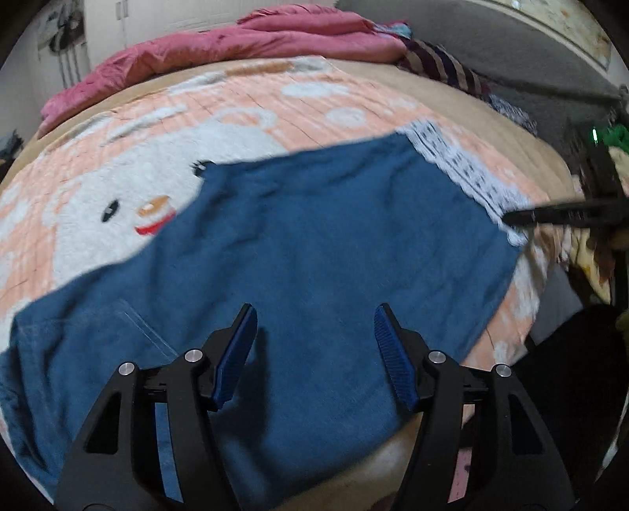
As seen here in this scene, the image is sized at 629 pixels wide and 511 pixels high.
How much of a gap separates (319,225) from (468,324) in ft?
0.44

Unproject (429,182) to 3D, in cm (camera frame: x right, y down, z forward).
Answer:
(11.8, -7.0, 22.2)

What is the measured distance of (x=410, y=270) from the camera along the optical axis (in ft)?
0.53

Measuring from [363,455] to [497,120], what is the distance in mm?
925

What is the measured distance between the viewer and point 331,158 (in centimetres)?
22.6

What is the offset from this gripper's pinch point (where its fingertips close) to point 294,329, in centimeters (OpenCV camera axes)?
(-1.1, 1.0, 0.2)

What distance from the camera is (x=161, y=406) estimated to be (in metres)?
0.09

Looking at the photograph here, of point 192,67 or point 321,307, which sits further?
point 192,67

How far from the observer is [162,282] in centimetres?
13.3

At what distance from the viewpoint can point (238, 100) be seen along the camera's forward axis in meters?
0.34

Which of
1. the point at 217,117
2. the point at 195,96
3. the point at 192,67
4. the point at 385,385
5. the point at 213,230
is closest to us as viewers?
the point at 385,385

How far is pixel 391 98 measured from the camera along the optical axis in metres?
0.41

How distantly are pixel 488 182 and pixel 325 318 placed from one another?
29.2 cm

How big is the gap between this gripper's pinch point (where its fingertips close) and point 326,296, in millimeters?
19

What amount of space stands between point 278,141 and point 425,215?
0.18 m

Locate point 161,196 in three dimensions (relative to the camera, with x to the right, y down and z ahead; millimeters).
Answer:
(-150, -54, 201)

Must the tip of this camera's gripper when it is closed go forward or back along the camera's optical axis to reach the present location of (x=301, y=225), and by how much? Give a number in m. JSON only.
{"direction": "forward", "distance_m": 0.047}

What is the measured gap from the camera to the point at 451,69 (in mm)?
699

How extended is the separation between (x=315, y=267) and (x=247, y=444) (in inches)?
4.60

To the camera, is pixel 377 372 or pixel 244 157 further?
pixel 244 157

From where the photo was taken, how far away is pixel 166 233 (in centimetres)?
15.2

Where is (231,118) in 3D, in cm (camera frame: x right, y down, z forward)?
(-12.0, -19.2, 29.8)

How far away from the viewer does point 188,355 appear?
0.07m

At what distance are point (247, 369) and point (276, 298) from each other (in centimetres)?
4.6

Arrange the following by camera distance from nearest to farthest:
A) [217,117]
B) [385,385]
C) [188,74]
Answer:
[385,385], [217,117], [188,74]

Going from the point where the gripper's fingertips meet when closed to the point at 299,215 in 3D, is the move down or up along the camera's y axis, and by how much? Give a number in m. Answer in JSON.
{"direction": "up", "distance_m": 0.062}

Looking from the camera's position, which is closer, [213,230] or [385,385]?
[385,385]
